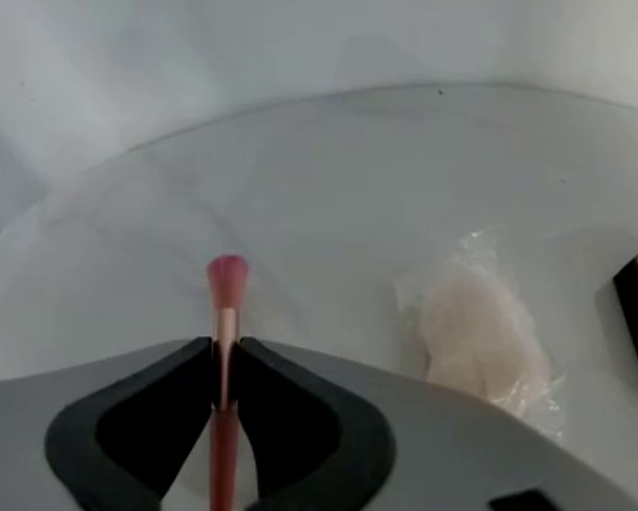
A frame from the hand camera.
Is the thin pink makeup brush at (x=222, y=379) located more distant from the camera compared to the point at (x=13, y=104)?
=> nope
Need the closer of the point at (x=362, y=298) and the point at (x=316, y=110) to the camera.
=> the point at (x=362, y=298)
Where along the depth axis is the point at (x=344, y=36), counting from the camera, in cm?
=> 19.5 cm
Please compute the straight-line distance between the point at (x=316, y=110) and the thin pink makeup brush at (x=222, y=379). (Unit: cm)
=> 25.0 cm
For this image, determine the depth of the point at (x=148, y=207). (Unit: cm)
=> 21.3 cm
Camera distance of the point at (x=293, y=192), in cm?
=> 20.2 cm
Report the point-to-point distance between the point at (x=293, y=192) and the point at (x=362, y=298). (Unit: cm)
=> 9.4 cm
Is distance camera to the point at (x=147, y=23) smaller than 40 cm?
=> yep
